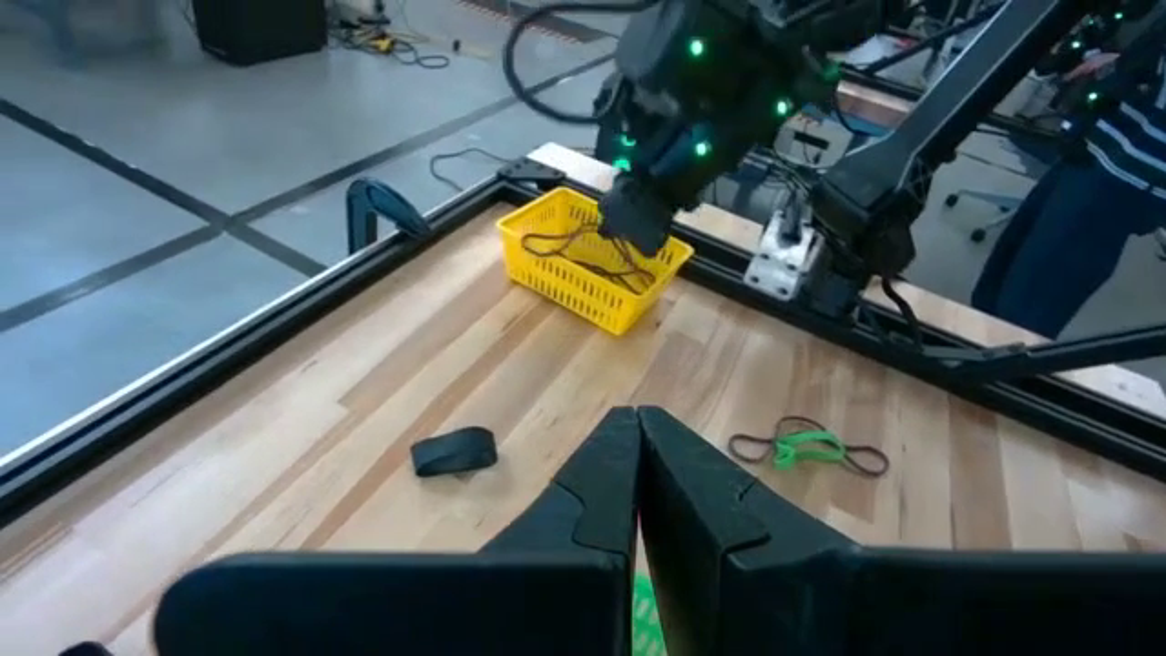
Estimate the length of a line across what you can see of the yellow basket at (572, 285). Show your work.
Physical span ~ 15.9 cm
Opposite edges: (511, 214), (660, 294)
Span in the image = sqrt((660 - 511)**2 + (294 - 214)**2) = 169 px
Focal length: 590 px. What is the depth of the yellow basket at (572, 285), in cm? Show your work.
Depth = focal length * physical span / span in the image = 590 * 15.9 / 169 = 55.5 cm
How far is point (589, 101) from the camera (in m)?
3.551
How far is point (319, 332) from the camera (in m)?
0.458
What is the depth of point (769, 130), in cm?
40.2
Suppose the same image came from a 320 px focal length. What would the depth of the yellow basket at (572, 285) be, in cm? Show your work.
Depth = focal length * physical span / span in the image = 320 * 15.9 / 169 = 30.1 cm
